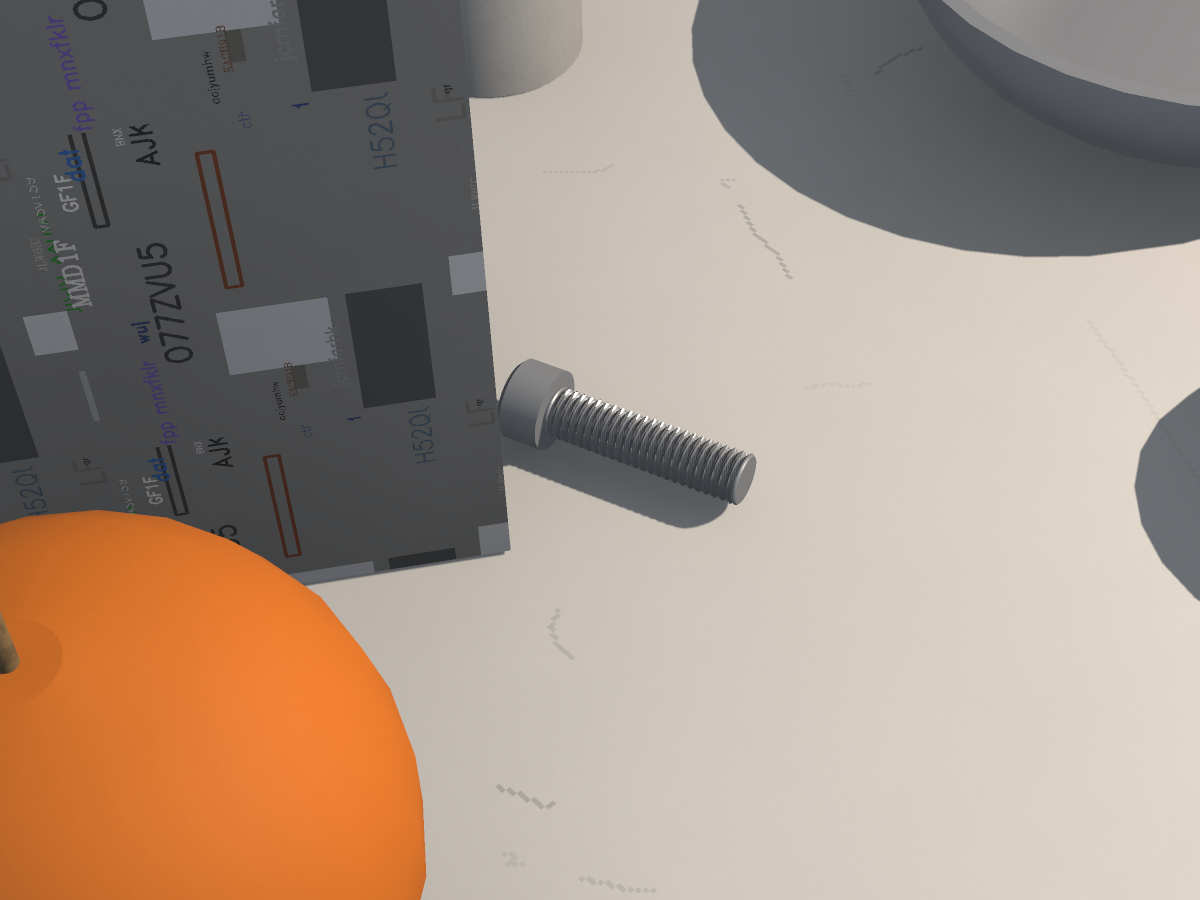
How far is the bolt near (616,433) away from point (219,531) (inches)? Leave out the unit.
2.3
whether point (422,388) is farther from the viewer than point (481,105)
No
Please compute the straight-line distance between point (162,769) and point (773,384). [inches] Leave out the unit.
5.7
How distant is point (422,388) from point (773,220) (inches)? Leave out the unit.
3.8
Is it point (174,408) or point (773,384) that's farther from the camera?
point (773,384)
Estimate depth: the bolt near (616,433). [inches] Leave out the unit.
11.4
